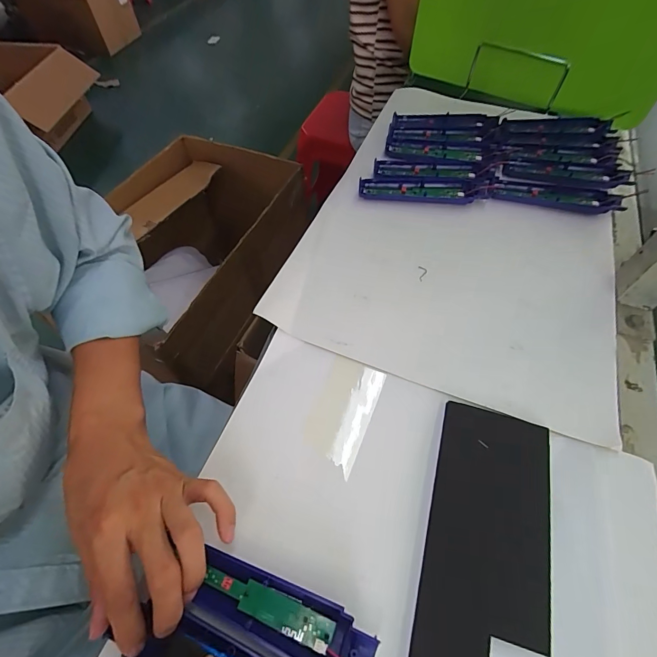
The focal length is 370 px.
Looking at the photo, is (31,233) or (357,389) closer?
(31,233)

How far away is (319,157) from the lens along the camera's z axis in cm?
119.8

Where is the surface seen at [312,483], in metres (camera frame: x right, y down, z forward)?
(-0.015, 0.142, 0.337)

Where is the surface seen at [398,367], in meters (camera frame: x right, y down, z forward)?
(0.071, 0.039, 0.372)

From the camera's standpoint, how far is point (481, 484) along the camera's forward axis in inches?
19.30

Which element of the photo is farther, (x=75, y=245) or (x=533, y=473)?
(x=533, y=473)

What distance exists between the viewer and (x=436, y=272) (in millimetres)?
447

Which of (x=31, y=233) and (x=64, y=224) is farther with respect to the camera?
(x=64, y=224)

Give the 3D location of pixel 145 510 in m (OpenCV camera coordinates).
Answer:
(-0.122, 0.121, 0.245)

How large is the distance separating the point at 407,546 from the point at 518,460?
244 mm

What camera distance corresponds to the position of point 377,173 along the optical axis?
20.22 inches

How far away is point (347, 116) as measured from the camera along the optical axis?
1018mm

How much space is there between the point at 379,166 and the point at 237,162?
0.602 metres

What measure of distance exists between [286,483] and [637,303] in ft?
1.443

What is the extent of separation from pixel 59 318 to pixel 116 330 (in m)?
0.051

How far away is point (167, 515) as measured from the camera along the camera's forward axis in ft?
0.812

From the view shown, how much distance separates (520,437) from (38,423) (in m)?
0.518

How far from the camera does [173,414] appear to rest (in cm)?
49.0

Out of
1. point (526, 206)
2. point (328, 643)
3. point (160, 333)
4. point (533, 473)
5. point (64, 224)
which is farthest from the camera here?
point (160, 333)

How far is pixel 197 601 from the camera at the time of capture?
25.9 centimetres

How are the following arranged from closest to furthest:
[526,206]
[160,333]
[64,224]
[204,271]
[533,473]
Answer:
[64,224]
[533,473]
[526,206]
[160,333]
[204,271]

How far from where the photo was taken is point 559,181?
53.8 cm

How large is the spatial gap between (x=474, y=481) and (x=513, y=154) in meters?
0.484
